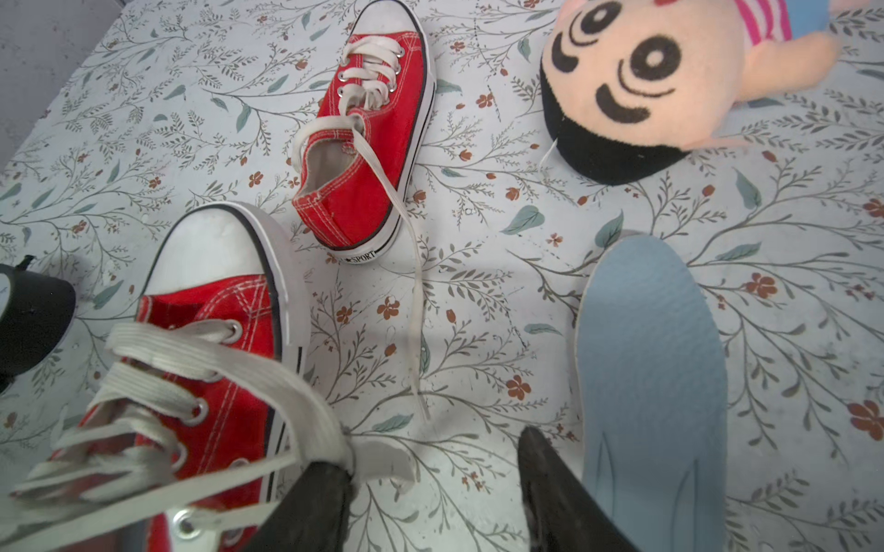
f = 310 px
Q: What distance separates the shoe at pixel (176, 451) from the camera? (in millimeters) Format: JSON
A: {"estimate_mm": 126}
Q: Side offset from my fingertips to the white shoelace at pixel (379, 48)? (in millimeters) Format: JSON Positive means right.
A: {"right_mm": -54}
Q: Please say if the shoe at pixel (176, 451) is on the left or right of the tool. Format: JSON
A: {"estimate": "left"}
